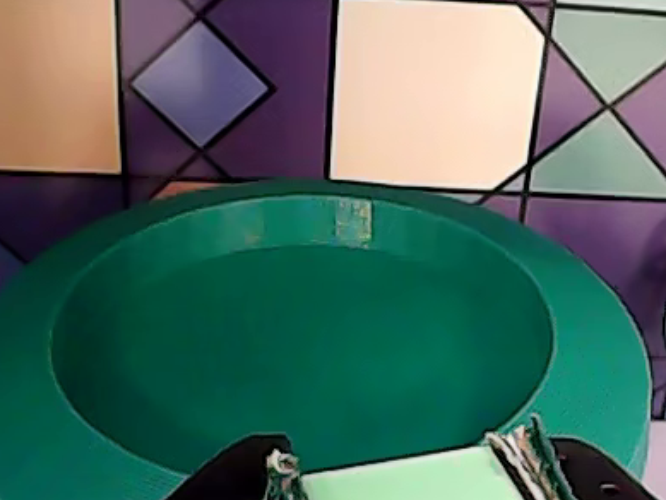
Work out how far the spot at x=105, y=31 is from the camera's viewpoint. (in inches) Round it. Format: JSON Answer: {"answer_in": 13}
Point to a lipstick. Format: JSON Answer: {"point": null}
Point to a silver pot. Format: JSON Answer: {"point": null}
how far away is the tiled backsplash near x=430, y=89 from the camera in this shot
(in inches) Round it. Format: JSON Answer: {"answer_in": 13}
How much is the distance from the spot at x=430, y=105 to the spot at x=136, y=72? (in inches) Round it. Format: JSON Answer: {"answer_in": 4}
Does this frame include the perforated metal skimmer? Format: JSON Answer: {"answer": false}
